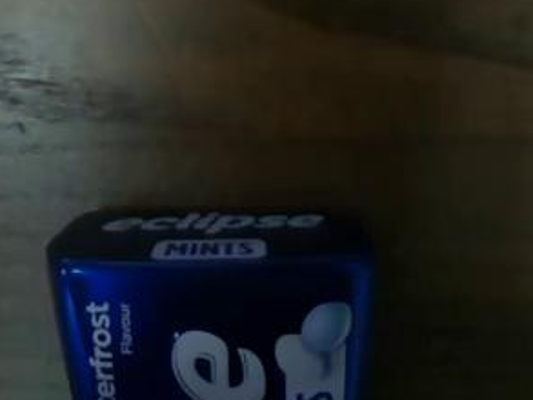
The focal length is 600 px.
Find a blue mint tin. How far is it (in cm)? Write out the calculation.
Location: (217, 377)
Opposite edges: (68, 374), (364, 374)
Span in pixels = 364 - 68 = 296 px
Physical span ≈ 3.6 cm
Distance from the camera = focal length × physical span / span in pixels = 600 × 3.6 / 296 = 7.3 cm
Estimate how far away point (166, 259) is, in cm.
7.0
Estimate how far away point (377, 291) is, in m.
0.093
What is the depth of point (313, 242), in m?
0.073
